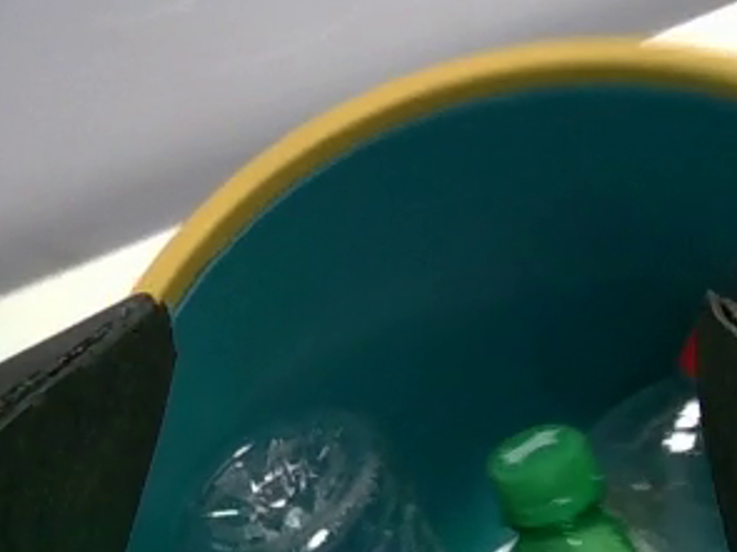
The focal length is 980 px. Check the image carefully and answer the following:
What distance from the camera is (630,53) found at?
275 millimetres

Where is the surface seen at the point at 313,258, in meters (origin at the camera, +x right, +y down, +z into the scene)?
(-0.016, -0.006, 0.307)

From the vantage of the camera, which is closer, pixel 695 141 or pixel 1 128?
pixel 695 141

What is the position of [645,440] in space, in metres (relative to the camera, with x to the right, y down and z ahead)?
(0.099, 0.059, 0.344)

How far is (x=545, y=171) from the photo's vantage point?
0.31m

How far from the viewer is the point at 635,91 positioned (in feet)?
0.92

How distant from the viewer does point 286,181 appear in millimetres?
290

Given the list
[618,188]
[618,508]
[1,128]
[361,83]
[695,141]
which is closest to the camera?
[695,141]

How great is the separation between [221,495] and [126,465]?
150 mm

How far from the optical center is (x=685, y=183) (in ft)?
1.00

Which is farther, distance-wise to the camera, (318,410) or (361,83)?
(361,83)

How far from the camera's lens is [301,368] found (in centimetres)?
31.7

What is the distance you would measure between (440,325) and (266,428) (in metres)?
0.08

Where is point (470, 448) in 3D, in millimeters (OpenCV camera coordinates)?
(40, 67, 384)

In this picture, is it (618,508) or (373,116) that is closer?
(373,116)

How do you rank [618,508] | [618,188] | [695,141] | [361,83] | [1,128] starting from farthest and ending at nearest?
[361,83]
[1,128]
[618,508]
[618,188]
[695,141]

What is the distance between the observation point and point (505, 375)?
1.224 ft

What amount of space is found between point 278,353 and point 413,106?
87 mm

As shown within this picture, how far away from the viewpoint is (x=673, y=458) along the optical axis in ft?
1.11

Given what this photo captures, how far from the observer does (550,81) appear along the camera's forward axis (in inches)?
11.23

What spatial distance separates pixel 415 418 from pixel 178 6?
1.064 feet

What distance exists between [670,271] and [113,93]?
15.49 inches

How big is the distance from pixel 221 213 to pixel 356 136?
0.05m
